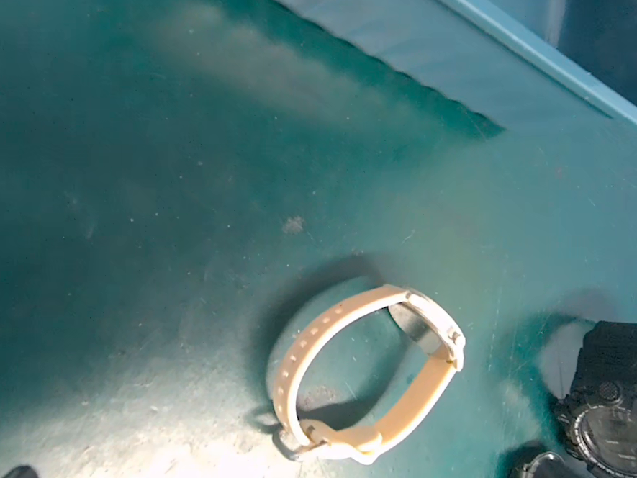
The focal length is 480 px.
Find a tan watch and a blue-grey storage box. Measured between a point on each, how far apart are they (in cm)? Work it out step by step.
Tan watch: at (311, 438), depth ≈ 16.5 cm
Blue-grey storage box: at (503, 27), depth ≈ 14.0 cm
Difference in the image plane ≈ 13.5 cm
Depth difference = 16.5 − 14.0 = 2.5 cm
Straight-line distance = √(difference in the image plane² + depth difference²) = √(13.5² + 2.5²) = 13.7 cm
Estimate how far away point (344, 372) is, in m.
0.186
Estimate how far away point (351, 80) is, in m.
0.194
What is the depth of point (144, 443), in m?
0.149
